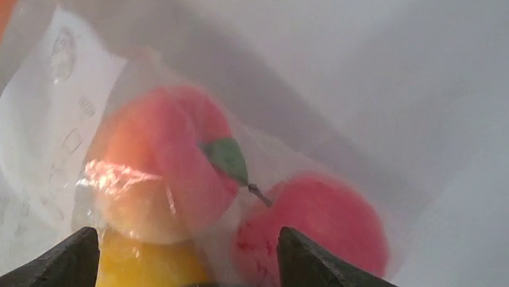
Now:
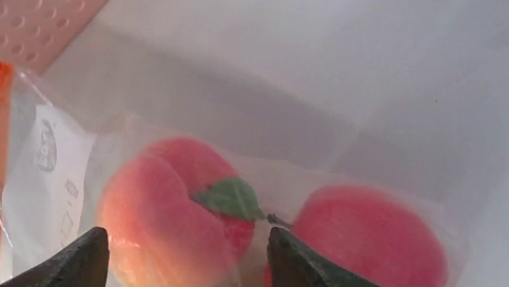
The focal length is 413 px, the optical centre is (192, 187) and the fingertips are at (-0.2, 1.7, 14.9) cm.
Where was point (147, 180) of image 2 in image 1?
[165, 119]
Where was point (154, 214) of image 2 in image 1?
[167, 153]
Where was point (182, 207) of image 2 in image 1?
[193, 154]
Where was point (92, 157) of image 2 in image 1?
[117, 81]
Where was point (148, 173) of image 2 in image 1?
[166, 113]
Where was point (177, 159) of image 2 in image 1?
[192, 108]
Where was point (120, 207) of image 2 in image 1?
[136, 137]
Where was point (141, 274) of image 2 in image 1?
[136, 208]
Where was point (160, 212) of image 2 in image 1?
[173, 153]
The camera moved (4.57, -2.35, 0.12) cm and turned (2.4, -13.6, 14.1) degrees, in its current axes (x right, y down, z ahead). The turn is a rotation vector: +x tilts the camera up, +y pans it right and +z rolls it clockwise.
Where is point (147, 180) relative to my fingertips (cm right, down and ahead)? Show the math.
Match in image 1: (165, 119)
Lens distortion: small
Corrected for the turn = (165, 119) rotated by (-2.4, 13.6, -14.1) degrees = (249, 133)
Shift in x = 249 − 147 = 102 px
Pixels from centre = 249 − 192 = 57 px
Depth = (focal length × move right − pixels from centre × move ahead) / shift = (413 × 4.57 − 57 × 0.12) / 102 = (1887.41 − 6.84) / 102 = 1880.57 / 102 = 18.4 cm
Right of the camera = (x − centre x) × depth / focal length = (147 − 192) × 18.4 / 413 = -2.0 cm
Down from the camera = (y − centre y) × depth / focal length = (180 − 187) × 18.4 / 413 = -0.3 cm
From the fingertips = (right, down, depth) − fingertips = (-2.0, -0.3, 18.4) − (-0.2, 1.7, 14.9) = (-1.8, -2.0, 3.5) cm
Is that point where the fingertips would close? no
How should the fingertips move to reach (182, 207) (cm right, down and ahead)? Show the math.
Match in image 1: (193, 154)
Lens distortion: small
Corrected for the turn = (193, 154) rotated by (-2.4, 13.6, -14.1) degrees = (286, 159)
Shift in x = 286 − 182 = 104 px
Pixels from centre = 286 − 192 = 94 px
Depth = (focal length × move right − pixels from centre × move ahead) / shift = (413 × 4.57 − 94 × 0.12) / 104 = (1887.41 − 11.28) / 104 = 1876.13 / 104 = 18.0 cm
Right of the camera = (x − centre x) × depth / focal length = (182 − 192) × 18.0 / 413 = -0.4 cm
Down from the camera = (y − centre y) × depth / focal length = (207 − 187) × 18.0 / 413 = 0.9 cm
From the fingertips = (right, down, depth) − fingertips = (-0.4, 0.9, 18.0) − (-0.2, 1.7, 14.9) = (-0.2, -0.8, 3.1) cm
Is that point where the fingertips would close? no
